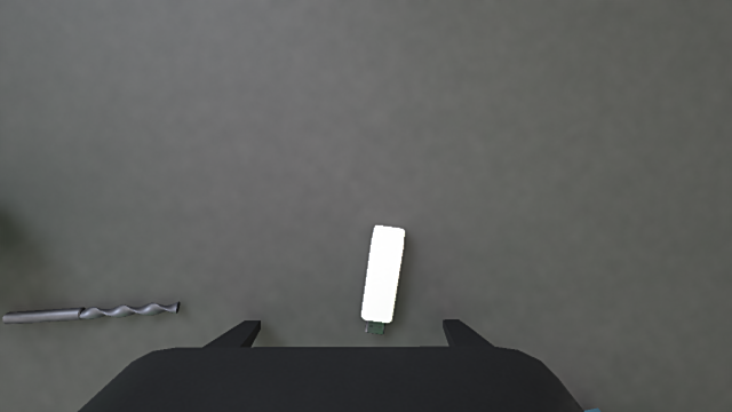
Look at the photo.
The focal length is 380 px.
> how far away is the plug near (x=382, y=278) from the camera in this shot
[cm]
15.4
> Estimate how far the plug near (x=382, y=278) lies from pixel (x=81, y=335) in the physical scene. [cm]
13.7
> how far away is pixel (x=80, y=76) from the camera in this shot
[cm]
14.9
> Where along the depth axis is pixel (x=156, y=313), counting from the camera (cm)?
16.2
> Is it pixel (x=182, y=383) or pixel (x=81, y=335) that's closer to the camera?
pixel (x=182, y=383)
